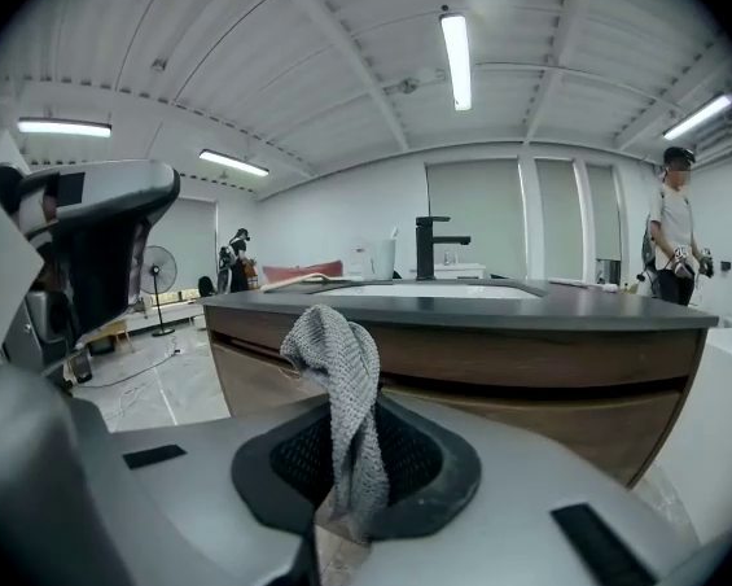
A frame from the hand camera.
Query: I need to know which is nearer the camera, point <391, 223> or the sink cabinet at <531, 370>.
Result: The sink cabinet at <531, 370> is nearer the lens.
Query: Checking: how far is point <442, 265> from my camera right now? Give it in centimetres.
Result: Approximately 284 cm.
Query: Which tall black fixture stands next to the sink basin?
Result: The faucet
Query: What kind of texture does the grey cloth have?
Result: Bumpy, waffle-like weave
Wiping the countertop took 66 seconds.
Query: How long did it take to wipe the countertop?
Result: Wiping the countertop took 66 seconds.
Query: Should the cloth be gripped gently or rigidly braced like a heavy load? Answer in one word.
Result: Gently
